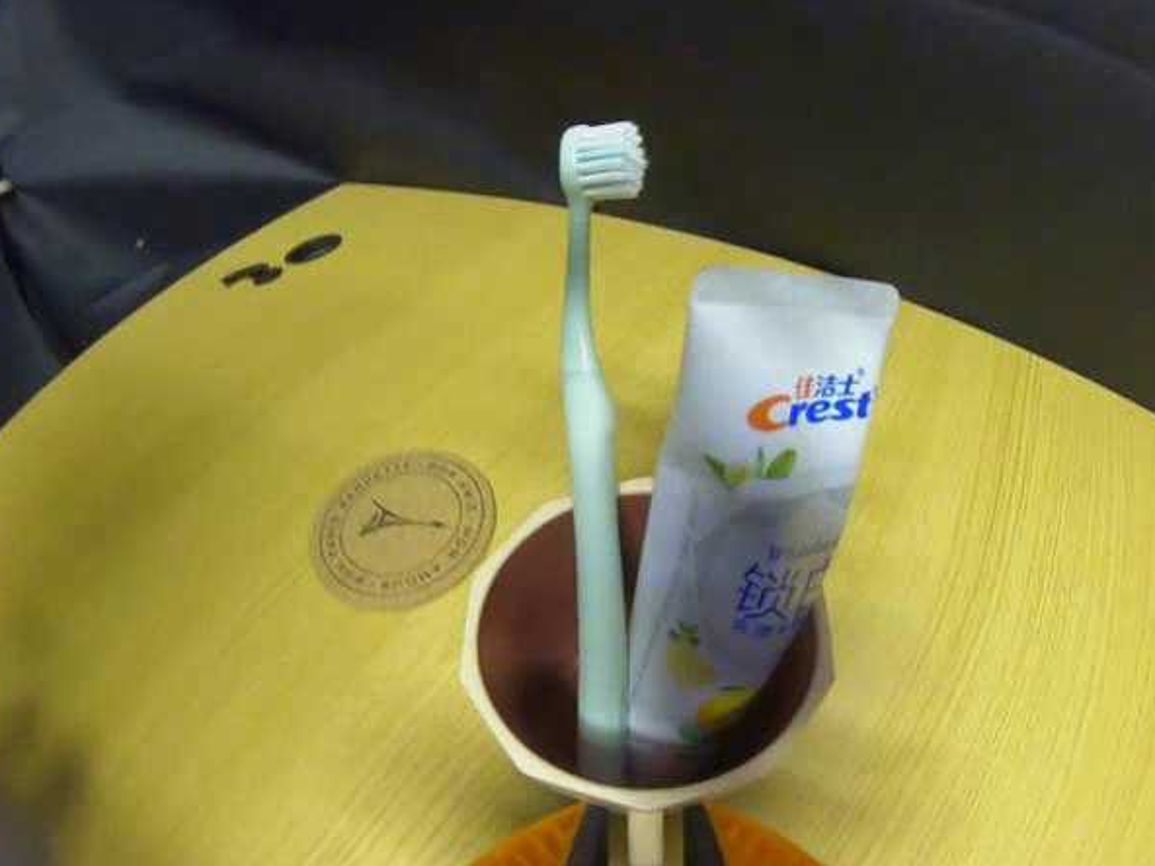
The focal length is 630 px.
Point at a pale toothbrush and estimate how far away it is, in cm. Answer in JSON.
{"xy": [597, 145], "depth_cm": 10.4}
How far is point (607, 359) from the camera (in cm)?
33.6
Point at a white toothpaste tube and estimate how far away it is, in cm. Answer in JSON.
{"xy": [787, 330], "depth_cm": 8.5}
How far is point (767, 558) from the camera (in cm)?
10.4
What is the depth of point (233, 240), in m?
0.602
